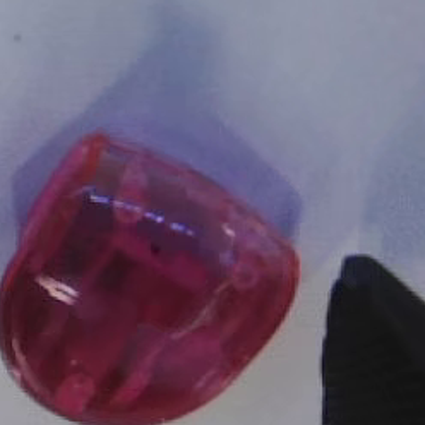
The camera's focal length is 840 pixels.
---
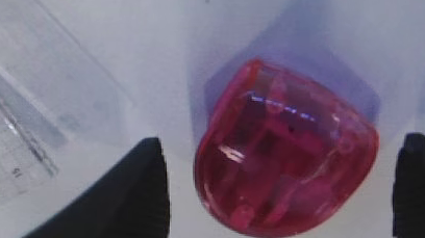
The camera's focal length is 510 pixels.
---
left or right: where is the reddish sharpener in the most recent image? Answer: Right.
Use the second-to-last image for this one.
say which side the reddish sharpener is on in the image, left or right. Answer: Left.
